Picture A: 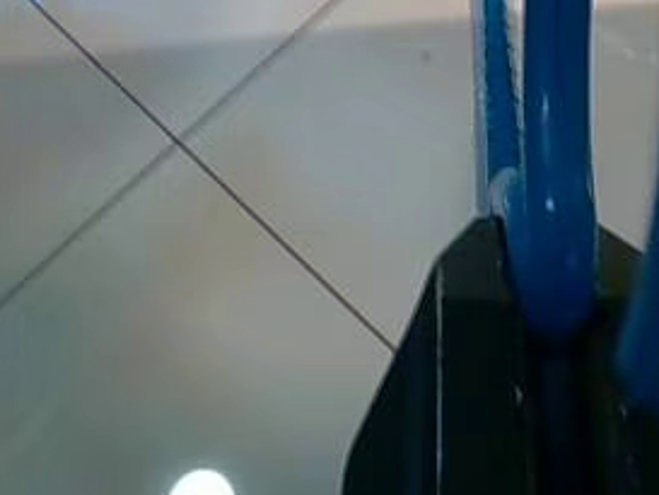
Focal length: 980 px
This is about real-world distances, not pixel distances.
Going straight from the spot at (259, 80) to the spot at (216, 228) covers 16.1 cm.
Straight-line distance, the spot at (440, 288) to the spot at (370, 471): 1.7 cm.
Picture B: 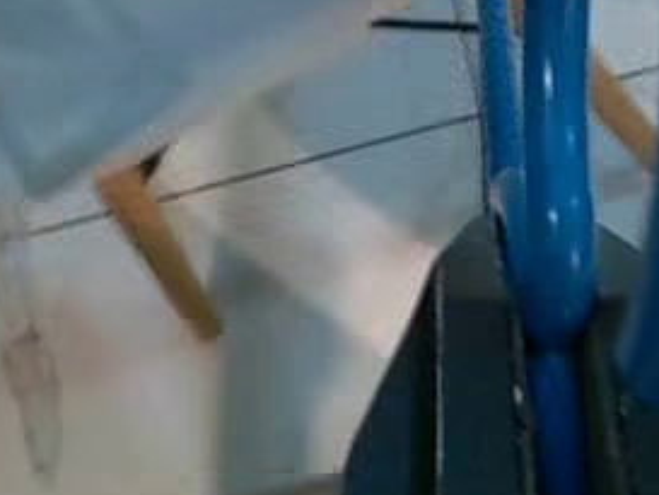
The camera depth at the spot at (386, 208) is 71.2 cm.
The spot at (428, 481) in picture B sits 7.2 cm from the camera.
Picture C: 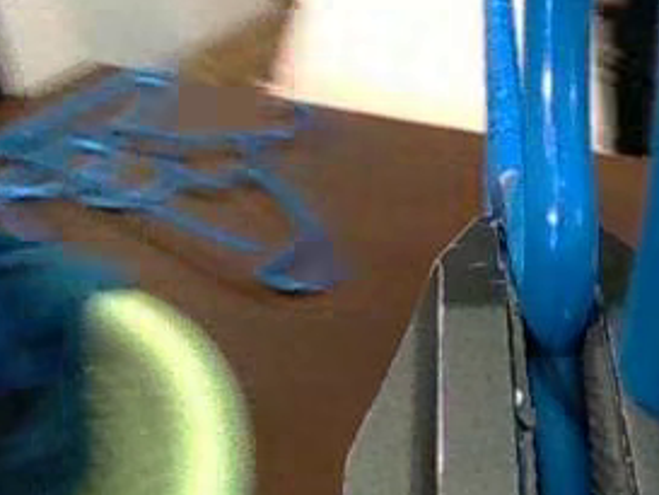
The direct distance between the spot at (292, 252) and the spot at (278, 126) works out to 18.6 cm.
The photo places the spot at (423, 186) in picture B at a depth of 70.4 cm.
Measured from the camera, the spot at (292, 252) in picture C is 59.0 cm away.
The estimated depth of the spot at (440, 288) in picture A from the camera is 8.1 cm.
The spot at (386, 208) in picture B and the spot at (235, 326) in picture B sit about 14.1 cm from each other.
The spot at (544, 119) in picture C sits 9.0 cm from the camera.
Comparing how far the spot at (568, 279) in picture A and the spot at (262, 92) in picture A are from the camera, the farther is the spot at (262, 92) in picture A.
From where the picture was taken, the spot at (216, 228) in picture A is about 94.7 cm away.
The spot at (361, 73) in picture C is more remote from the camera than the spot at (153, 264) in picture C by 27.9 cm.
